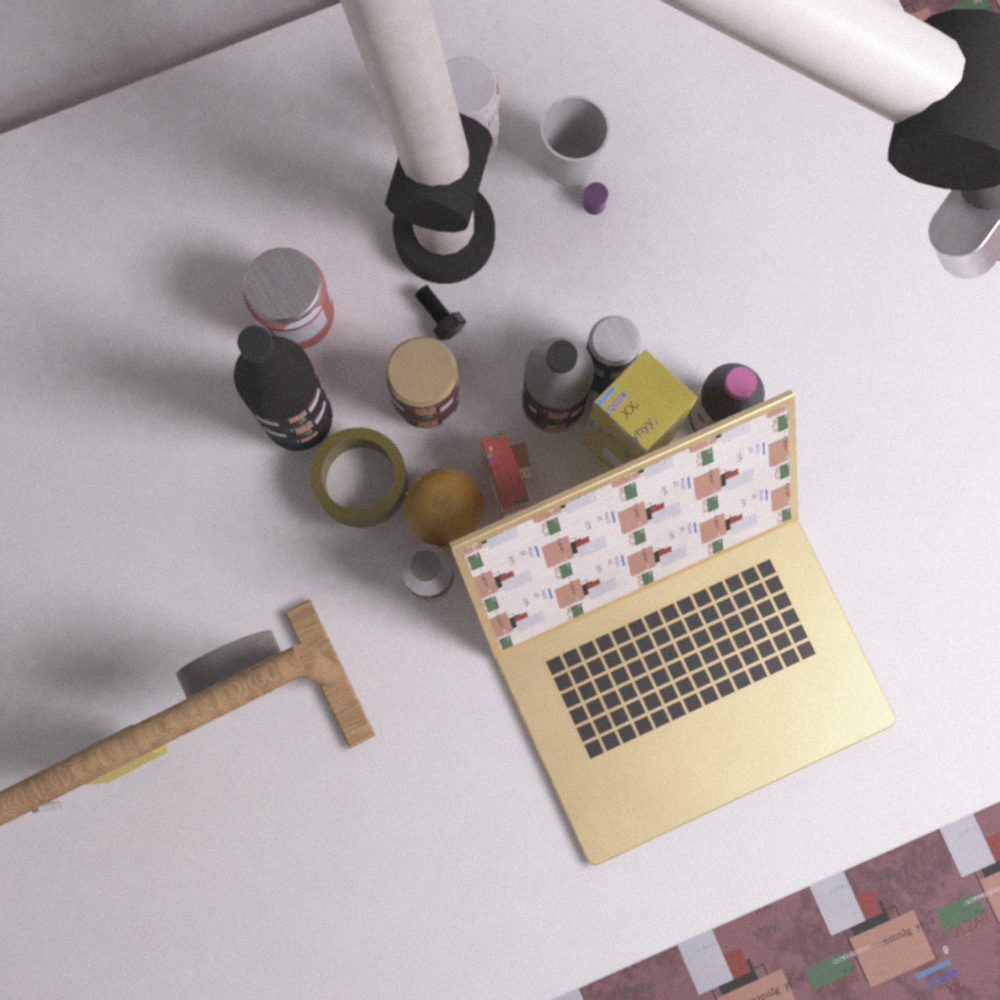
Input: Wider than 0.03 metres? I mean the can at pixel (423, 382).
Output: Yes
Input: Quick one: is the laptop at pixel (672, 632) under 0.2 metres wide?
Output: No
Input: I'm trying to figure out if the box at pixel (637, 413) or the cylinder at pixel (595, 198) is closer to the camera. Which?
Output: The box
